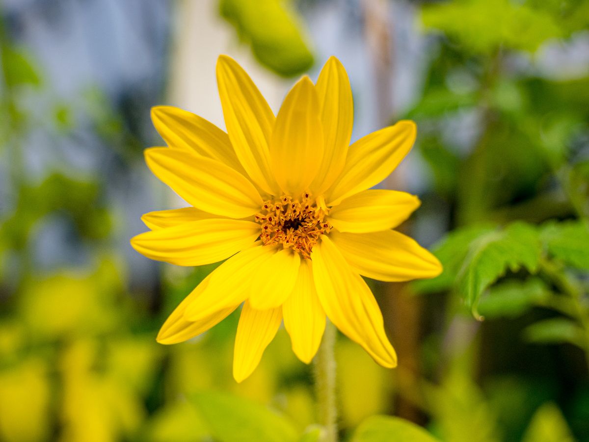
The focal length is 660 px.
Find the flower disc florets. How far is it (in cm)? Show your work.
Location: (294, 222)
Edge pixels: (256, 221), (330, 224)
Span in the image = √((330 − 256)² + (224 − 221)²) = 74 px
True span ≈ 2.0 cm
Depth = focal length × true span ÷ span in the image = 660 × 2.0 ÷ 74 = 17.8 cm
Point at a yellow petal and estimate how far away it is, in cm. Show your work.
Location: (246, 121)
Edge pixels: (226, 55), (268, 193)
Span in the image = √((268 − 226)² + (193 − 55)²) = 144 px
True span ≈ 3.6 cm
Depth = focal length × true span ÷ span in the image = 660 × 3.6 ÷ 144 = 16.5 cm
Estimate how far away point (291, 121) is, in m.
0.153
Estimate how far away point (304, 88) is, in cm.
15.1
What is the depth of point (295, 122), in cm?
15.4
